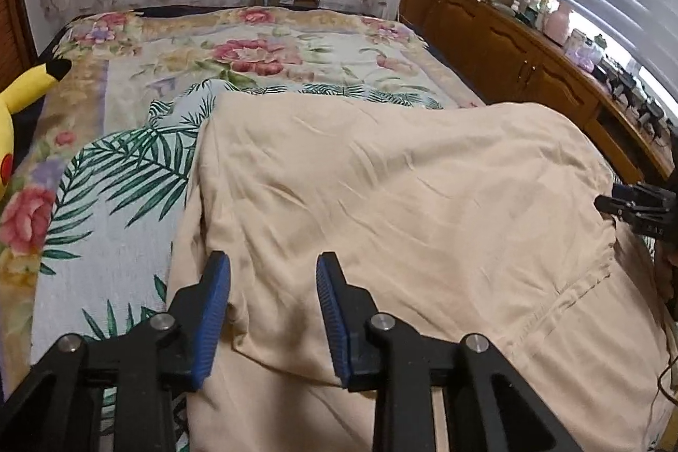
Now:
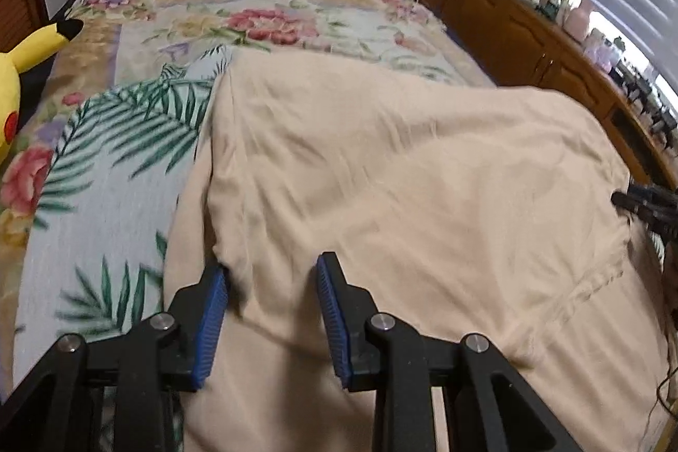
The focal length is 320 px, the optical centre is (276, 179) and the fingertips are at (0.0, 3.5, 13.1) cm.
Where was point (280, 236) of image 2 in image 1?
[266, 276]
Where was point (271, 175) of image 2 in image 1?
[255, 219]
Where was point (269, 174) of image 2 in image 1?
[254, 218]
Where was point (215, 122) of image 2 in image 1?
[202, 171]
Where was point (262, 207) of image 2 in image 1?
[248, 250]
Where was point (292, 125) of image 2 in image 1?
[273, 170]
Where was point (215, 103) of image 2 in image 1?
[201, 152]
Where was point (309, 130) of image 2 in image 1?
[290, 174]
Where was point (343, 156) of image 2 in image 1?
[321, 196]
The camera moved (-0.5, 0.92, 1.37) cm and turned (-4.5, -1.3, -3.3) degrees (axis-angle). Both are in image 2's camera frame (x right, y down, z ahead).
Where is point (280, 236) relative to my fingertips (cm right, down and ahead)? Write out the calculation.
In image 1: (266, 276)
Lens distortion: too large to triangulate
Estimated depth ≈ 13.6 cm
Right of the camera = (x - centre x) · depth / focal length = (280 - 276) · 13.6 / 320 = 0.2 cm
Down from the camera = (y - centre y) · depth / focal length = (236 - 179) · 13.6 / 320 = 2.4 cm
Offset = (right, down, depth) - fingertips = (0.2, 2.4, 13.6) - (0.0, 3.5, 13.1) = (0.2, -1.1, 0.5) cm
Would the fingertips close on that exact spot? maybe
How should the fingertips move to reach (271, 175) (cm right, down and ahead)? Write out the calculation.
In image 1: (255, 219)
Lens distortion: small
Corrected for the turn = (255, 219) rotated by (4.5, 1.3, 3.3) degrees = (261, 193)
Disparity in y = 193 - 175 = 18 px
Pixels from centre = 193 - 179 = 14 px
Depth = (focal length · move down - pixels from centre · move ahead) / disparity = (320 · 0.92 - 14 · 1.37) / 18 = (294.4 - 19.18) / 18 = 275.22 / 18 = 15.3 cm
Right of the camera = (x - centre x) · depth / focal length = (271 - 276) · 15.3 / 320 = -0.2 cm
Down from the camera = (y - centre y) · depth / focal length = (175 - 179) · 15.3 / 320 = -0.2 cm
Offset = (right, down, depth) - fingertips = (-0.2, -0.2, 15.3) - (0.0, 3.5, 13.1) = (-0.2, -3.7, 2.2) cm
Would the fingertips close on that exact spot? no
